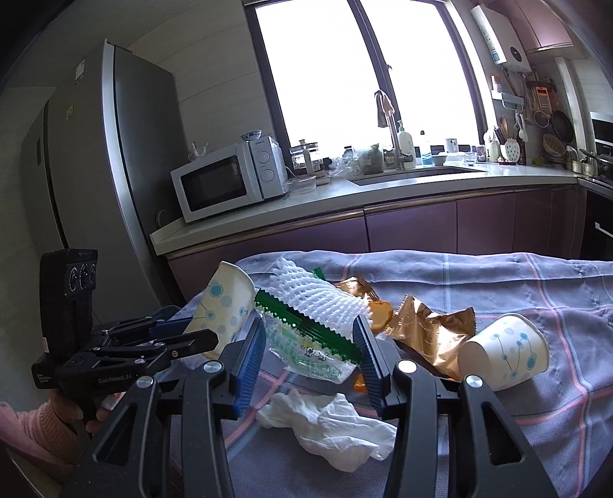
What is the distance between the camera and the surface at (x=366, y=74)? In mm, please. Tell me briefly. Estimated at 1032mm.
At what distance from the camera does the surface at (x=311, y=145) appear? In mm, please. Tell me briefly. Roughly 1046mm.
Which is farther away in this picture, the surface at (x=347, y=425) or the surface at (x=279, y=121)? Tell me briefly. the surface at (x=279, y=121)
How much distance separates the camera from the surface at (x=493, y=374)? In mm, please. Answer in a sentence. It's roughly 128mm from the lens.
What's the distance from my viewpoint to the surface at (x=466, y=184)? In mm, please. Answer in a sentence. It's about 646mm away.
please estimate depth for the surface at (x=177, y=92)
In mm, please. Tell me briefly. 939mm, roughly.
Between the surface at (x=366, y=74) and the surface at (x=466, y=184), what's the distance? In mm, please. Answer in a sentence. That's roughly 961mm.
